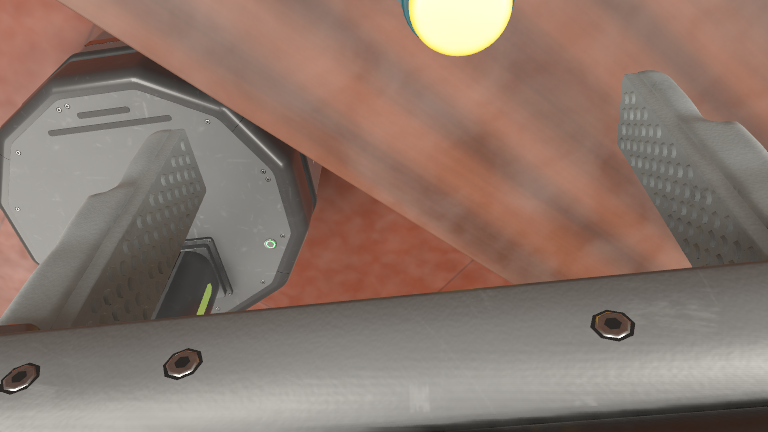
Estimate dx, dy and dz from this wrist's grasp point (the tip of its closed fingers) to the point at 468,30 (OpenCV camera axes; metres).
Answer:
(0.017, -0.026, -0.006)

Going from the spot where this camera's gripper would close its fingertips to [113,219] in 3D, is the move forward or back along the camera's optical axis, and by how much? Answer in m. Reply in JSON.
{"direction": "back", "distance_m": 0.035}

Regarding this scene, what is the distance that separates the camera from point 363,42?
0.333 m

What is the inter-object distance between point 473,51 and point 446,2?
0.015 meters

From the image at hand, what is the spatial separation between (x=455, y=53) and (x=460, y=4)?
0.042 ft

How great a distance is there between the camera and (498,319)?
7.3 cm

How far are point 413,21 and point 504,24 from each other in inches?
0.90

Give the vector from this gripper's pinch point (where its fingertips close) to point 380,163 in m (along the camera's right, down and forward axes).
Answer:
(-0.007, -0.011, 0.214)

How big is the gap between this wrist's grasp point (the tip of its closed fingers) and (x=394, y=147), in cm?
20.8

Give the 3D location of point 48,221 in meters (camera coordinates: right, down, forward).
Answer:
(-0.567, 0.009, 1.047)

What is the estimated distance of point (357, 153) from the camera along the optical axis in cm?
37.3

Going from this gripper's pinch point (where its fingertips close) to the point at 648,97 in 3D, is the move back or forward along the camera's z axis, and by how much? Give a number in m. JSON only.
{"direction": "back", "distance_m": 0.022}

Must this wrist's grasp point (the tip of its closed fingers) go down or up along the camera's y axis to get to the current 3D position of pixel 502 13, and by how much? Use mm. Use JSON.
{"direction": "up", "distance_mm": 29}

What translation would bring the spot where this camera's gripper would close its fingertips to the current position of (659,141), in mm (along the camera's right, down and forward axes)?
(54, 5, -30)

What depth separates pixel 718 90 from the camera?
345 mm

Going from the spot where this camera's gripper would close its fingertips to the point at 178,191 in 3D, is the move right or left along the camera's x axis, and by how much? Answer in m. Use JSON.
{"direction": "left", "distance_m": 0.055}

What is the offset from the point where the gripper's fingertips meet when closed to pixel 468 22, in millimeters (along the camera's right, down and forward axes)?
(17, -27, -7)

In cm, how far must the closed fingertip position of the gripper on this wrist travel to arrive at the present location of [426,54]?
18.7

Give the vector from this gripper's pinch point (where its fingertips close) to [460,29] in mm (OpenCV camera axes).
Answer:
(15, -26, -6)

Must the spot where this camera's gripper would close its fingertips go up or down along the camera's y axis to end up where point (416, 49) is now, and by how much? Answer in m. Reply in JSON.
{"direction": "up", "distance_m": 0.069}
